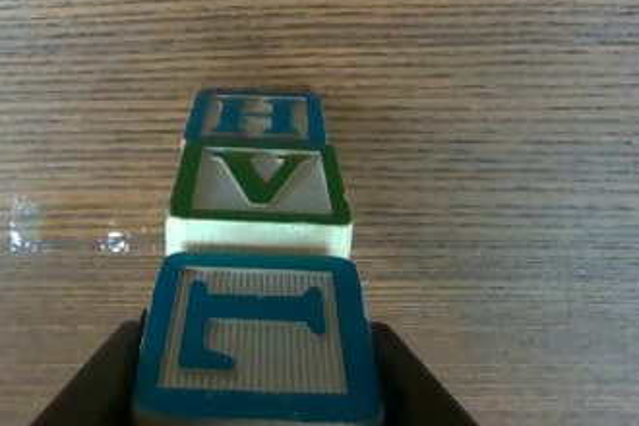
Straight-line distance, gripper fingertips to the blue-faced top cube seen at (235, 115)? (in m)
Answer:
Approx. 0.056 metres
